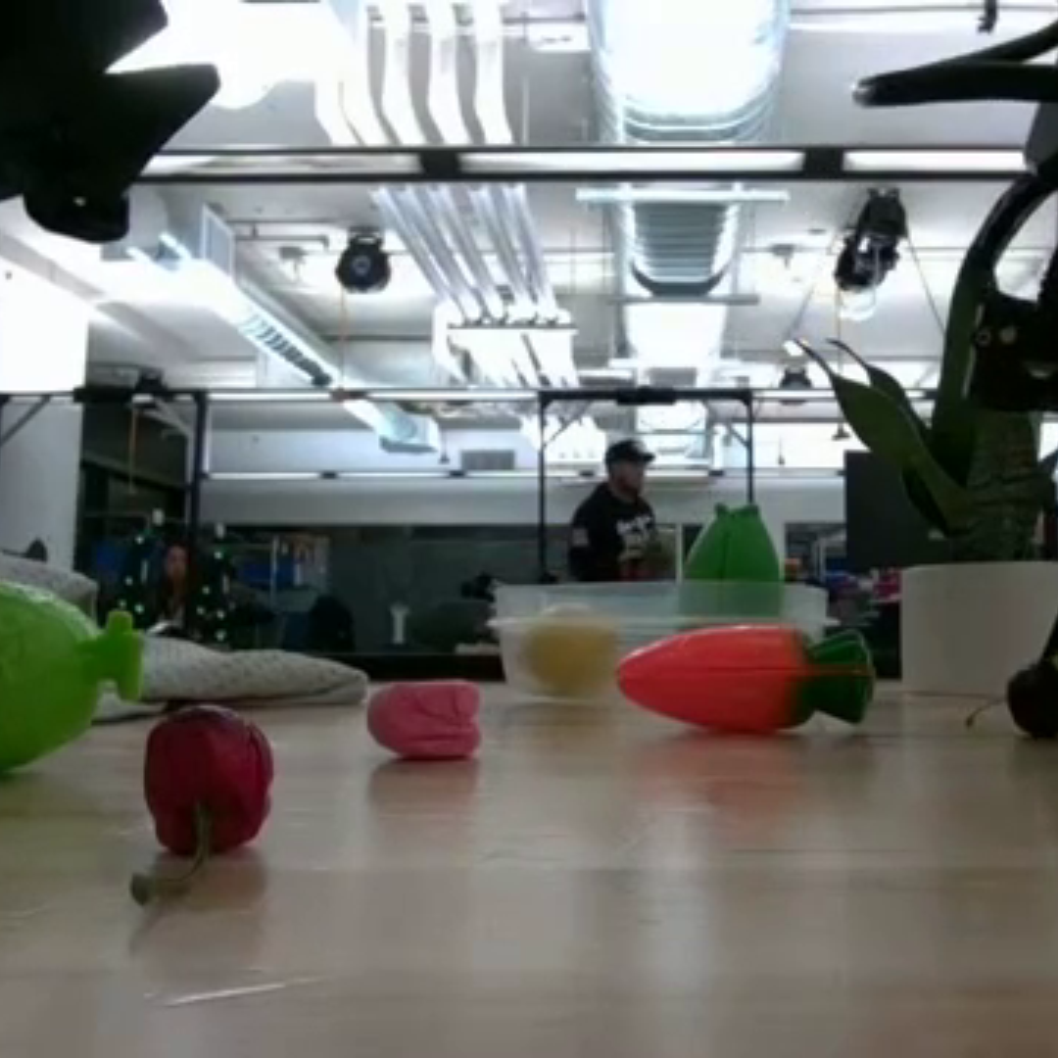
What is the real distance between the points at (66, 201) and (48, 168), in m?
0.02
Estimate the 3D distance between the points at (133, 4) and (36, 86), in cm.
4.7
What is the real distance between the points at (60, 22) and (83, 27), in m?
0.008
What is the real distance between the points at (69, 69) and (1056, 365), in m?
0.36
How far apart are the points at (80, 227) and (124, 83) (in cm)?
7.5
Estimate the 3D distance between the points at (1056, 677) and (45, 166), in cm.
45.5
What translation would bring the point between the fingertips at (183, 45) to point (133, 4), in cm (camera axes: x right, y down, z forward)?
-0.4, -0.1, -2.9
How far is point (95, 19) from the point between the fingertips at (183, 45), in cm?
3.8
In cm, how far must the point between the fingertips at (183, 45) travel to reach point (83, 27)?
4.2
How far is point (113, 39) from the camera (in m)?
0.35
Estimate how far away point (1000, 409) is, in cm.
35.1
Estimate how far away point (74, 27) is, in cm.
35.0
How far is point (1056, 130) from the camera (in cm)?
26.4
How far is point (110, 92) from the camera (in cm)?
41.0
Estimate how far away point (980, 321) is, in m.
0.30
